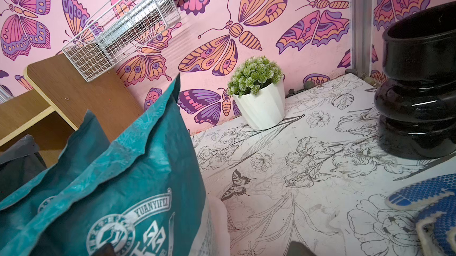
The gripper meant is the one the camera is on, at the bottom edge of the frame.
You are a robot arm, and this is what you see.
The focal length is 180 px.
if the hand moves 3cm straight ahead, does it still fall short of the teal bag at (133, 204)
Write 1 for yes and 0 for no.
0
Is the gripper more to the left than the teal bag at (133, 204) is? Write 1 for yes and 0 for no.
0
